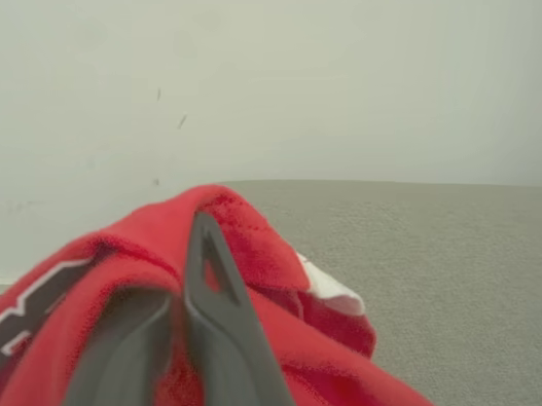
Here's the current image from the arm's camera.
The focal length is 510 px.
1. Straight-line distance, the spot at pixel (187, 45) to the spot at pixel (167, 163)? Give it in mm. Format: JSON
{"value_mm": 159}
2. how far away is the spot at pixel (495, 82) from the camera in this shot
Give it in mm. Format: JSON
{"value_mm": 677}
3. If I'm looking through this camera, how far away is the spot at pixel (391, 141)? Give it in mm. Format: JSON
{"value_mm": 698}
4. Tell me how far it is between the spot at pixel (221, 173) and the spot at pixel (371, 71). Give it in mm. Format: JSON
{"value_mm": 232}
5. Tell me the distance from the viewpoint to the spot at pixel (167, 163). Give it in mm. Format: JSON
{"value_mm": 668}
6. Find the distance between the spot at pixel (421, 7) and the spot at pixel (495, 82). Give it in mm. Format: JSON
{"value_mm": 146}
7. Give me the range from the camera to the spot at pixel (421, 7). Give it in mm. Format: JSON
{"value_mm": 619}
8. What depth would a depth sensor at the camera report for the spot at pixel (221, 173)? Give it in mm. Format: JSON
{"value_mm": 682}
